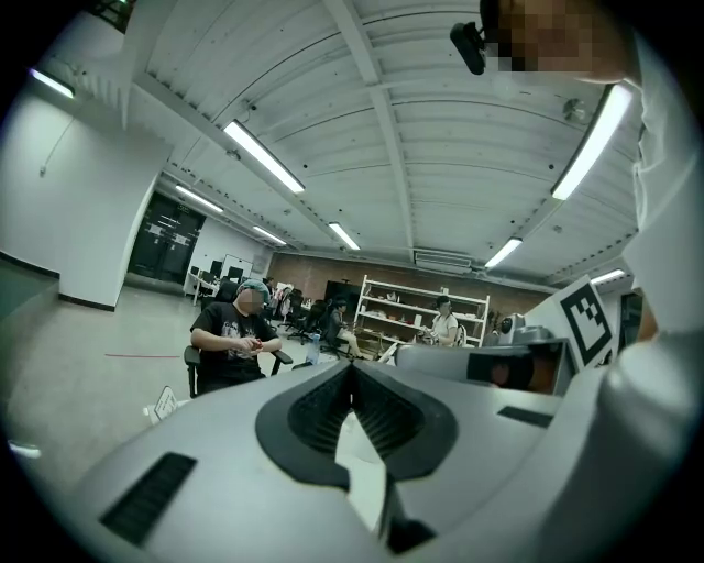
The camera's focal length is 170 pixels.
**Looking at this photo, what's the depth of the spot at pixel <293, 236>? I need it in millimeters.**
Roughly 5036 millimeters.

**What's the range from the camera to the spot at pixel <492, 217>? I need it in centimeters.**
Roughly 200.3 centimeters.

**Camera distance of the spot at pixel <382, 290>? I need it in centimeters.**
Roughly 452.1 centimeters.

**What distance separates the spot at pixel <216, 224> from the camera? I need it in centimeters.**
Roughly 414.6 centimeters.

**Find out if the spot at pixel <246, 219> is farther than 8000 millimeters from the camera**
No.

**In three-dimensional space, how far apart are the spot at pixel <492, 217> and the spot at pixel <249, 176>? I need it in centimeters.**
Roughly 411.9 centimeters.

